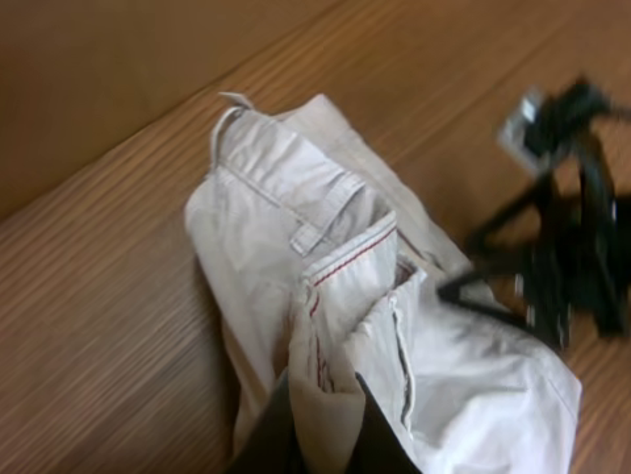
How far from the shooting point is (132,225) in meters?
0.331

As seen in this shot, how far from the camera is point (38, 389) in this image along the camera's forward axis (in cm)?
28.6

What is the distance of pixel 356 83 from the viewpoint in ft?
1.326

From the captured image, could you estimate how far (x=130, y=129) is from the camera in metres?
0.348

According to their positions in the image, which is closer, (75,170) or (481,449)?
(481,449)

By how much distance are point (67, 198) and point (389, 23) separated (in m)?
0.344

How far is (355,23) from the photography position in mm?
429

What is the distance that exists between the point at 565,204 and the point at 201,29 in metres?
0.277

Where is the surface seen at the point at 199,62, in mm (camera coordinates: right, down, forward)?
(-94, -141, 346)

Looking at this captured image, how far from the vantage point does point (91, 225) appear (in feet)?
1.073

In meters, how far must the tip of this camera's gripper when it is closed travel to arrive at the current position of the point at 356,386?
0.016

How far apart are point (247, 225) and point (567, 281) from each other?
0.669ft

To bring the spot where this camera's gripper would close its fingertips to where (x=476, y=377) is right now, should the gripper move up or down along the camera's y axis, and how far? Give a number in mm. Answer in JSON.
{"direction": "down", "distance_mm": 62}

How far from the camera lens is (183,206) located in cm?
34.2

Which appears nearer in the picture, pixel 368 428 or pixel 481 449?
pixel 368 428

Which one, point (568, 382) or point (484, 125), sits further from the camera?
point (484, 125)

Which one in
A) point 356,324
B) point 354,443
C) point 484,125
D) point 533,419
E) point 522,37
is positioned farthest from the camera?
point 522,37

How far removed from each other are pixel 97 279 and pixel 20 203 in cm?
8.2

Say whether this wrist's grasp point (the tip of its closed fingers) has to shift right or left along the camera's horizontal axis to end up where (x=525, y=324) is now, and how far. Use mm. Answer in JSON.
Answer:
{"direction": "right", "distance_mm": 122}

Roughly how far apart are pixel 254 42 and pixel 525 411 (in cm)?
36.4

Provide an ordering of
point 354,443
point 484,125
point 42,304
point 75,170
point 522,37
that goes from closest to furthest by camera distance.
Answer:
point 354,443 → point 42,304 → point 75,170 → point 484,125 → point 522,37

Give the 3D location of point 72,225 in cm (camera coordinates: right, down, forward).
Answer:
(-18.3, -0.8, 32.5)

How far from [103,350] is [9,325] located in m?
0.066

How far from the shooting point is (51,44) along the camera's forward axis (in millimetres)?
239

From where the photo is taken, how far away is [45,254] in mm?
316

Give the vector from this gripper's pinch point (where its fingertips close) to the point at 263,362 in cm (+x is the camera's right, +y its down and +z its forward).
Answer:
(-3.4, 4.5, 17.6)

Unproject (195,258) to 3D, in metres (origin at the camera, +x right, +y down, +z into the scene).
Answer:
(-0.092, 0.017, 0.329)
